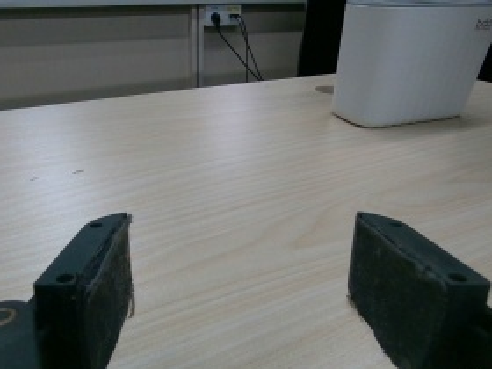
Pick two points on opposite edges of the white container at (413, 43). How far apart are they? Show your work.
Actual size: about 14.4 cm
Edges: (338, 63), (480, 63)
Size in the image = 480 - 338 = 142 px
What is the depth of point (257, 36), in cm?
171.0
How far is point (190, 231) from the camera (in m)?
0.240
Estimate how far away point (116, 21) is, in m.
1.435
